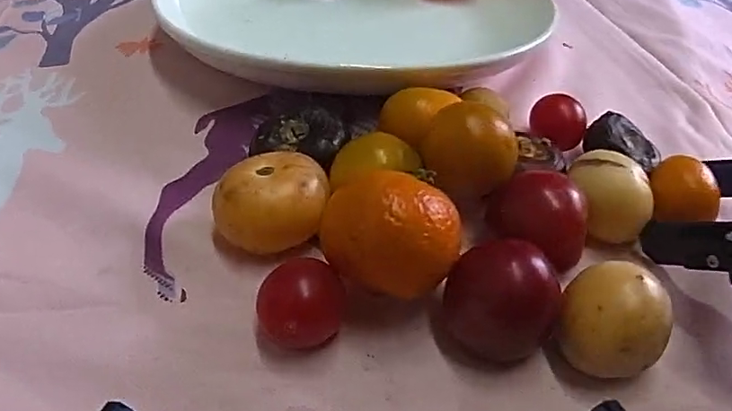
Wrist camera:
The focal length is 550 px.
1. Scanning the image right to left, which of the orange at (386, 230) or the tan round fruit at (616, 315) would the arm reach last?
the orange
2. If the orange at (386, 230) slides left in the image, does the sideways gap between it and the tan round fruit at (616, 315) get smaller?
no
3. Would the part of the wide white plate at (236, 3) be in the half of this photo touching the neighbouring image if the neighbour went on the left?
yes
4. If a printer prints this photo starting from its top edge, which of the tan round fruit at (616, 315) or the orange at (386, 230) gets printed first?
the orange
